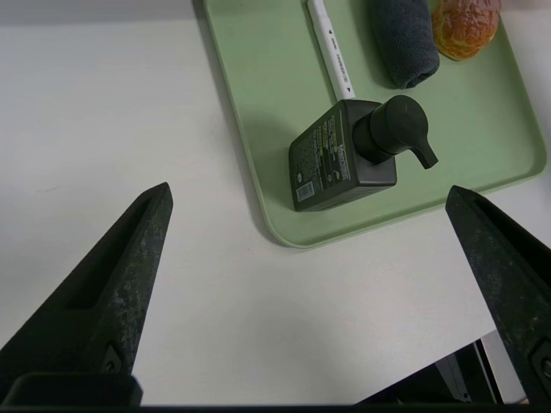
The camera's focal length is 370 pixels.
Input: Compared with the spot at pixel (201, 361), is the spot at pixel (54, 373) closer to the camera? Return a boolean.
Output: True
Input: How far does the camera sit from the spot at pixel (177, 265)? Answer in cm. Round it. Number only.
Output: 29
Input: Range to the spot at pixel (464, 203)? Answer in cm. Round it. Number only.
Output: 11
